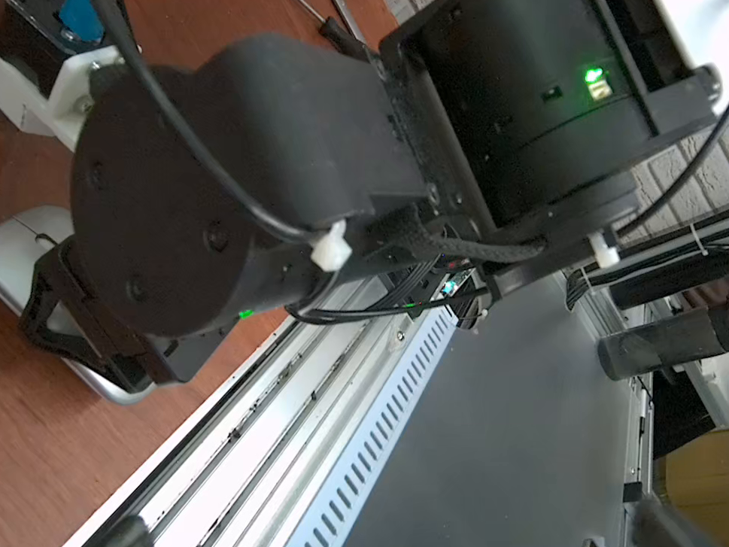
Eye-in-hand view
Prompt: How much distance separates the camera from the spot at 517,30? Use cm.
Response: 14.1 cm

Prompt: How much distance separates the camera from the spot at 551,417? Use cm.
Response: 64.7 cm

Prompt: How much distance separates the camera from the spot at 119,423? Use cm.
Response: 31.2 cm

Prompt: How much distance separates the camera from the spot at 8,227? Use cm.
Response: 28.9 cm

